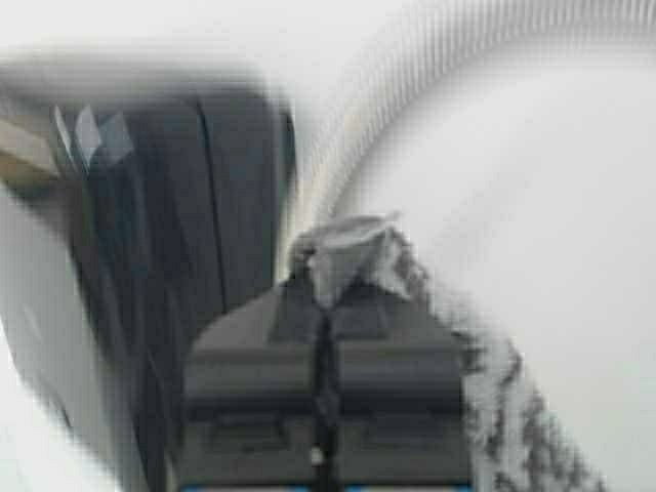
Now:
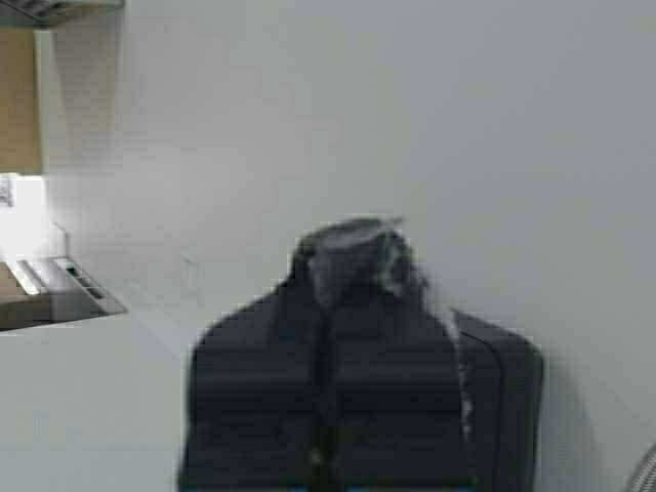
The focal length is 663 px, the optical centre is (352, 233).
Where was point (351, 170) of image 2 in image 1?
out of view
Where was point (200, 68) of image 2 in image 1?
out of view
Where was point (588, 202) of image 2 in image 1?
out of view
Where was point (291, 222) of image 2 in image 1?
out of view
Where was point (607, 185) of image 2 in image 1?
out of view
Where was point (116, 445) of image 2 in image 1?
out of view
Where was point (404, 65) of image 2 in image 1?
out of view
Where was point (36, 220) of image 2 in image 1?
out of view
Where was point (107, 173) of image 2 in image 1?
out of view
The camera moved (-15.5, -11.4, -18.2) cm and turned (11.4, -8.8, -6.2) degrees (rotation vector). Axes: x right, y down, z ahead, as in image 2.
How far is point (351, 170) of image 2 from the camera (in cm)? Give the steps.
Match in image 1: out of view, so can't triangulate
Depth ~ 89.0 cm
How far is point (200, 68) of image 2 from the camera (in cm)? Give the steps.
Match in image 1: out of view, so can't triangulate
Depth ~ 126.2 cm
